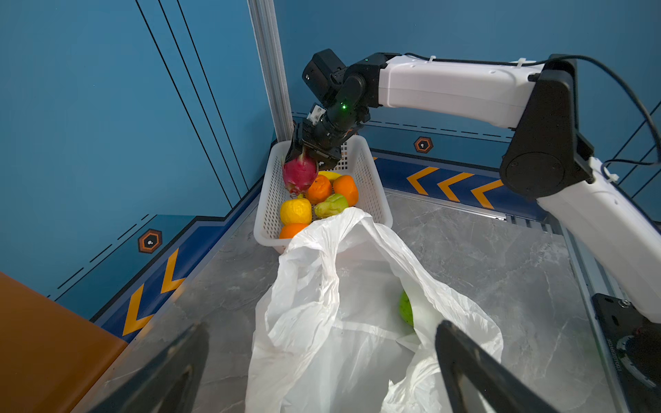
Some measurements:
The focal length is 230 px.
### Suppose the photo is turned upside down. Does the dragon fruit at column 301, row 168 end up nearer the bottom than the green fruit at column 405, row 304?
1) yes 2) no
1) yes

### If the dragon fruit at column 301, row 168 tows the green fruit at column 405, row 304 behind it, which way is the pair heading in the image, right or left?
1) right 2) left
2) left

### If this shot were printed on clear film and looked at from the front, would the dragon fruit at column 301, row 168 appear on the right or left of the green fruit at column 405, row 304?
1) right 2) left
2) left

